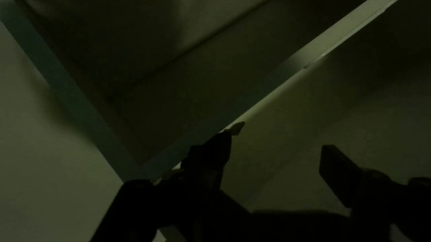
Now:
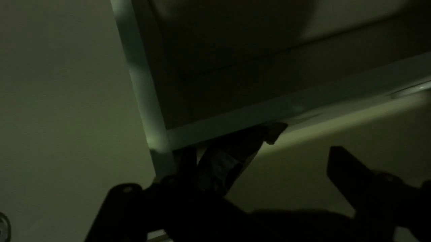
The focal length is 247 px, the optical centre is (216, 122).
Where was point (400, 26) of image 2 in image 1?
[288, 0]
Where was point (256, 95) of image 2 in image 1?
[191, 94]
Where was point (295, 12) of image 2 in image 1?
[202, 10]
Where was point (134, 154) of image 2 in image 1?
[87, 193]
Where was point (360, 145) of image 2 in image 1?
[290, 109]
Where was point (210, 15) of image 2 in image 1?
[125, 34]
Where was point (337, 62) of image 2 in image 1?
[250, 43]
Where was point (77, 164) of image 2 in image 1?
[23, 230]
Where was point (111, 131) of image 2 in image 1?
[52, 180]
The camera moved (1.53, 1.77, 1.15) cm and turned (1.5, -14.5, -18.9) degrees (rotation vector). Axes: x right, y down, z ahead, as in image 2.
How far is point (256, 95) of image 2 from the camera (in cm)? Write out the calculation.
Match in image 1: (191, 94)
Lens distortion: small
Without the rotation = (191, 94) rotated by (-1.5, 14.5, 18.9) degrees = (262, 104)
Disparity in y = 104 - 95 = 9 px, too small to triangulate
Depth ≈ 55.3 cm
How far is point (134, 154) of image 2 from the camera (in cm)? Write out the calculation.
Match in image 1: (87, 193)
Lens distortion: small
Without the rotation = (87, 193) rotated by (-1.5, 14.5, 18.9) degrees = (142, 161)
Disparity in x = 142 - 134 = 8 px, too small to triangulate
Depth ≈ 54.6 cm
